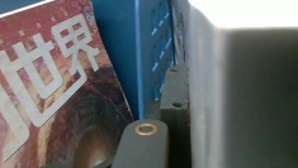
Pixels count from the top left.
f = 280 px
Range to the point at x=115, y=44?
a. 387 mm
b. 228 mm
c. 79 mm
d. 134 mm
b

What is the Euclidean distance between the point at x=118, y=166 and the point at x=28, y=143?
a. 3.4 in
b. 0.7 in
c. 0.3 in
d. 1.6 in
a

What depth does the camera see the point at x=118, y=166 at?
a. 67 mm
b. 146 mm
a

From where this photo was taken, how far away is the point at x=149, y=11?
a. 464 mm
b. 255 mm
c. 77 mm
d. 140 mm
d

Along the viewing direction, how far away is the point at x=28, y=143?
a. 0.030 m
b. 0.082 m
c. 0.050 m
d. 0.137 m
d

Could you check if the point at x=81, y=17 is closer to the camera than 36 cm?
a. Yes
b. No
a

